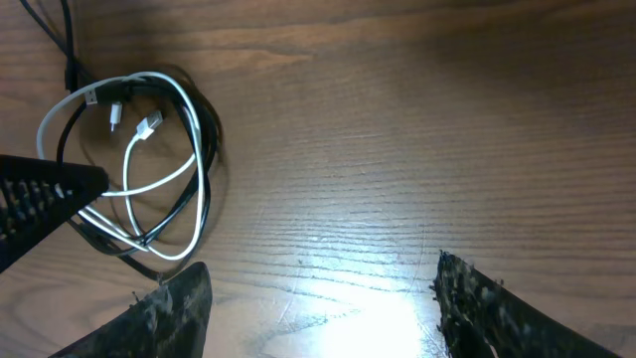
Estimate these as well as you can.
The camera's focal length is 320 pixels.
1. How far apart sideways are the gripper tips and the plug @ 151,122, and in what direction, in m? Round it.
It comes to 0.13 m left.
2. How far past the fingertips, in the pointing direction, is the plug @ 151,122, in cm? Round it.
It's 18 cm.
